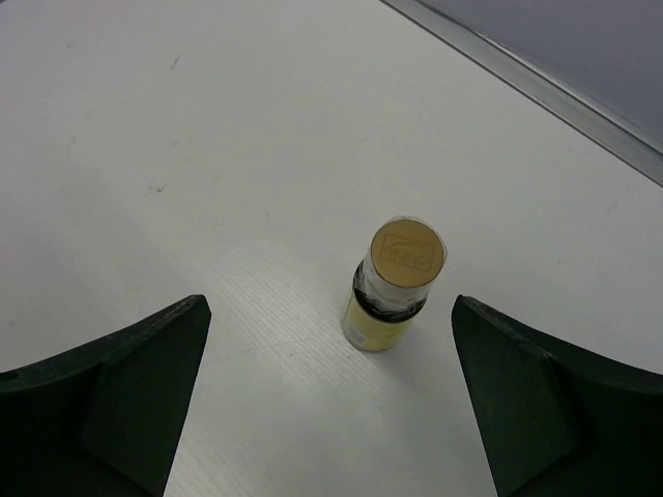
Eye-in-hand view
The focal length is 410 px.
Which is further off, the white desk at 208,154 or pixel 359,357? The white desk at 208,154.
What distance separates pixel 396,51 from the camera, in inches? 14.8 in.
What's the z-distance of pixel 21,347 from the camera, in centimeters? 28.7 cm.
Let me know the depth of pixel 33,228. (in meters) 0.318 m.
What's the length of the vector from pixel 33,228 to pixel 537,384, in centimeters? 36.3 cm.
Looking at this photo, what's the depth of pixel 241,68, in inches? 14.6 in.
